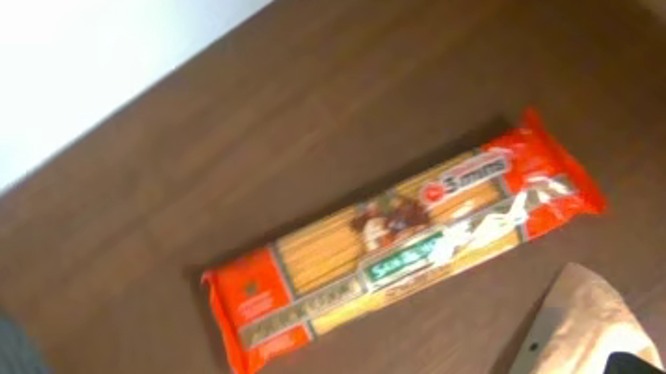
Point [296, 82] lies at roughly 22.1 in from the camera.
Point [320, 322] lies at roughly 18.3 in from the camera.
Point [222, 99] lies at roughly 22.0 in from the camera.
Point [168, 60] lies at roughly 21.9 in from the camera.
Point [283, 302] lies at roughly 18.2 in from the camera.
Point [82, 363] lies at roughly 19.2 in from the camera.
